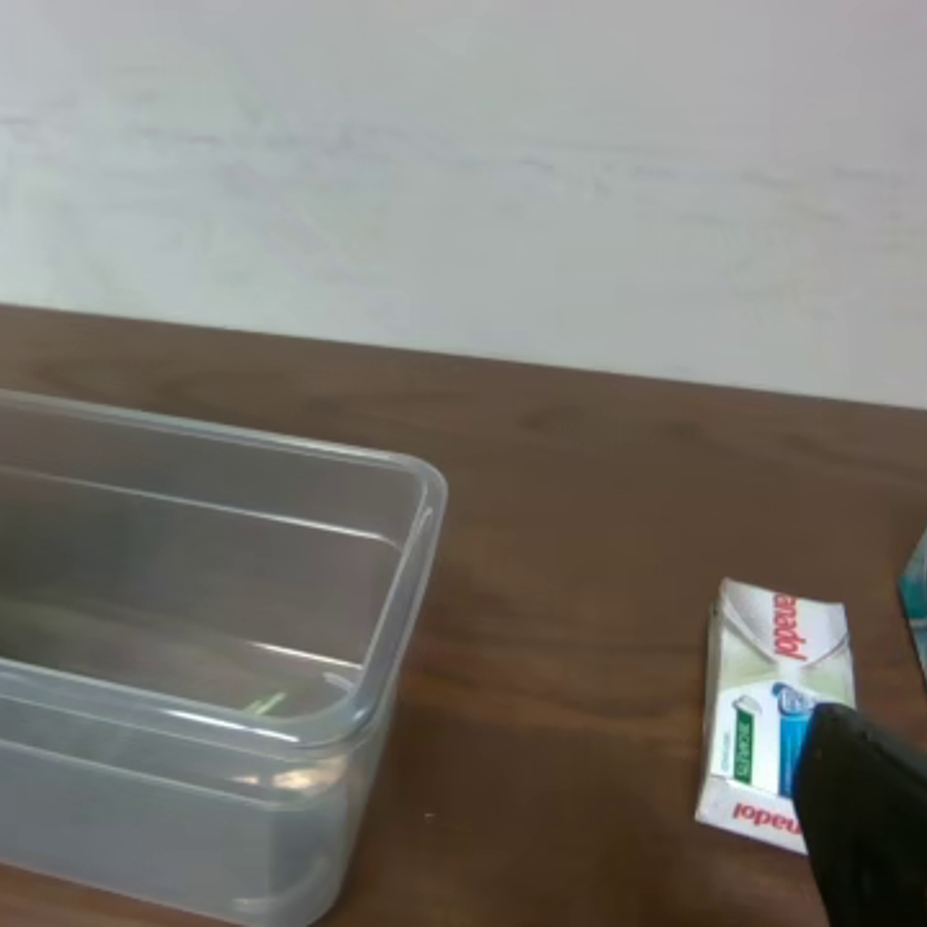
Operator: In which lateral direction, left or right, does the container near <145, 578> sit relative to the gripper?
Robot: left
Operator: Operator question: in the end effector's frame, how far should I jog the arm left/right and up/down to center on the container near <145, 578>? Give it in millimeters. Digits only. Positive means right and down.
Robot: (-100, 118)
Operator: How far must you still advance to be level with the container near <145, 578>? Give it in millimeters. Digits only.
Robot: 224
